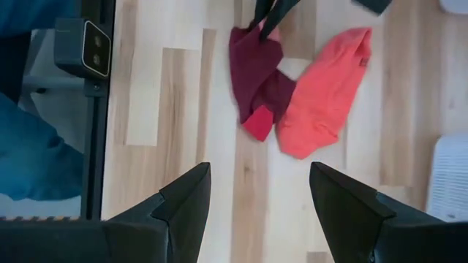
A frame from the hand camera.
[request] Looking at this picture, how long is the pink-red garment at <312, 121>? Give it in inches. Digits only.
[reply] 6.2
[request] How wide is the pink-red garment at <312, 121> from the gripper's point of view? Give it in inches. Digits only.
[reply] 2.6
[request] For this image, determine the depth of the pink-red garment at <312, 121>. Give it in inches. Digits only.
[reply] 10.2
